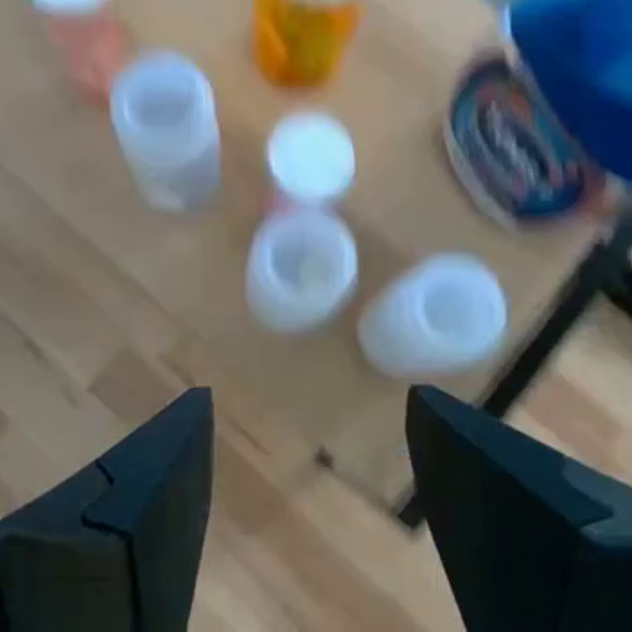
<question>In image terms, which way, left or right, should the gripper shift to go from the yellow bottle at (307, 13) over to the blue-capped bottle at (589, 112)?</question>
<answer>Right.</answer>
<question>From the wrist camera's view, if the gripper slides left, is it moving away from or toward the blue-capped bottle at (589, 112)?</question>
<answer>Away from.</answer>
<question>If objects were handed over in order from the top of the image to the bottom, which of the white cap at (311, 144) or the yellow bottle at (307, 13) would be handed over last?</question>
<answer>The white cap.</answer>
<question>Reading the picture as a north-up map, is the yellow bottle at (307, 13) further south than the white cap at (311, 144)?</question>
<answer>No.</answer>
